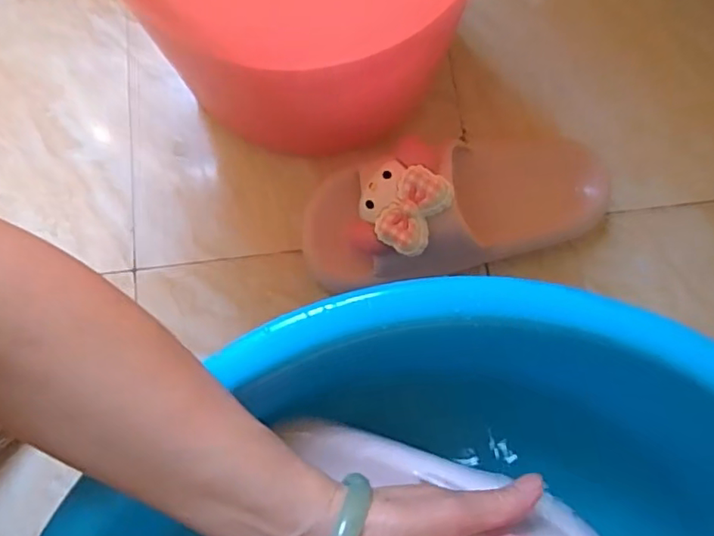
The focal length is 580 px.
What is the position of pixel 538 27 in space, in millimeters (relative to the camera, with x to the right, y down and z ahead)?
(174, -230, 556)

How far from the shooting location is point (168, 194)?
20.47 inches

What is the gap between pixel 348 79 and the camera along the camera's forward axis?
0.39 m

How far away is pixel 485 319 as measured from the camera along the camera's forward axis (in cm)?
31.4

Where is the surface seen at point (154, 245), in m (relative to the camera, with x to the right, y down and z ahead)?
(-0.177, -0.020, 0.507)

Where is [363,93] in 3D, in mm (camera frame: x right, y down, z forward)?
(5, -123, 409)

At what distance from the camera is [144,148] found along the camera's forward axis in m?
0.53

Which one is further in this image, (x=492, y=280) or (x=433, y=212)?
(x=433, y=212)

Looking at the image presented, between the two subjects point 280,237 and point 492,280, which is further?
point 280,237

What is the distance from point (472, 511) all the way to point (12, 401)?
22.0cm

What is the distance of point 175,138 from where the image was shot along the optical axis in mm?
528

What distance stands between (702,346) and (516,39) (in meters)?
0.36

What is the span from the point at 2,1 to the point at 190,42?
0.34 meters

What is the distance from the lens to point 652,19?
0.56 meters

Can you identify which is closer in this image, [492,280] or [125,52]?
[492,280]

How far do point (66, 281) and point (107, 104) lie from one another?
1.144 feet

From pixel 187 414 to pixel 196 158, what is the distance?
0.32m

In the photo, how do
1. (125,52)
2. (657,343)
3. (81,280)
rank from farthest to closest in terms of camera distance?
(125,52) > (657,343) > (81,280)

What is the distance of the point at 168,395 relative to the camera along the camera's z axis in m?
0.25

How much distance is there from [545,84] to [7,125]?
1.635ft

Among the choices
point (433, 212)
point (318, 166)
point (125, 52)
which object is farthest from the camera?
point (125, 52)

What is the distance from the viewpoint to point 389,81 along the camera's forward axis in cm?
40.1

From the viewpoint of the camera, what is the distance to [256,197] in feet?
1.68
